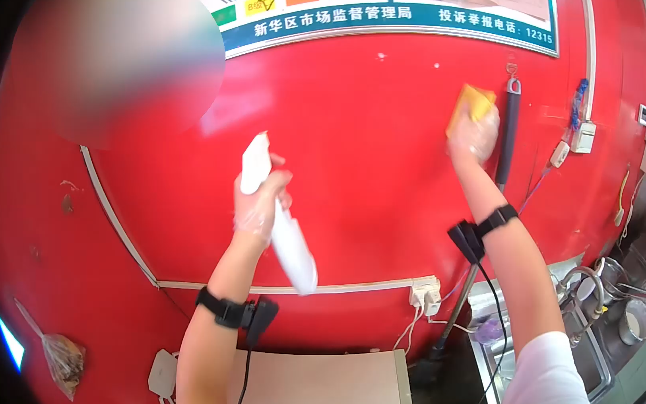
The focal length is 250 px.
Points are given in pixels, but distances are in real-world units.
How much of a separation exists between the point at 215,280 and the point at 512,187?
60.6 centimetres

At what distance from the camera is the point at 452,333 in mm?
706

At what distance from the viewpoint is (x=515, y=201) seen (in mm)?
460

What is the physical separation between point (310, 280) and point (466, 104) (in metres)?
0.394

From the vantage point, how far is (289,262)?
0.344m

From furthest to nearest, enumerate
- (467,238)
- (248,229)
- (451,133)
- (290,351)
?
(290,351)
(451,133)
(467,238)
(248,229)

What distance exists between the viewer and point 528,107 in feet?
1.106

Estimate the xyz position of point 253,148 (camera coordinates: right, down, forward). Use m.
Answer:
(-0.083, -0.063, 0.277)

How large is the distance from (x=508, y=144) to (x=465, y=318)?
61.8 centimetres

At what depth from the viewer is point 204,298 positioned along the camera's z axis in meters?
0.251

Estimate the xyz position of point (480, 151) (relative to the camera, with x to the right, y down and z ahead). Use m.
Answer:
(0.236, -0.077, 0.309)

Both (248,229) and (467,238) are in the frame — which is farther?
(467,238)

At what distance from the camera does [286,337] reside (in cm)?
91.4

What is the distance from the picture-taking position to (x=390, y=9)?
28.9cm

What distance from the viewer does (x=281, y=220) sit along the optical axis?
31.7cm

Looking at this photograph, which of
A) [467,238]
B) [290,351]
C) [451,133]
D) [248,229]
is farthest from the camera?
[290,351]

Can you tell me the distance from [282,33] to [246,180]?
261 mm

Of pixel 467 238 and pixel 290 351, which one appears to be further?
pixel 290 351

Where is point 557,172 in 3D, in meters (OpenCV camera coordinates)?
(0.589, -0.076, 0.402)

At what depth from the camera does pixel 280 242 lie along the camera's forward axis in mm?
325

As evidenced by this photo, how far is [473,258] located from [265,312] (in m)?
0.308

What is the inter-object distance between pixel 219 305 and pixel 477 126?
1.412 ft
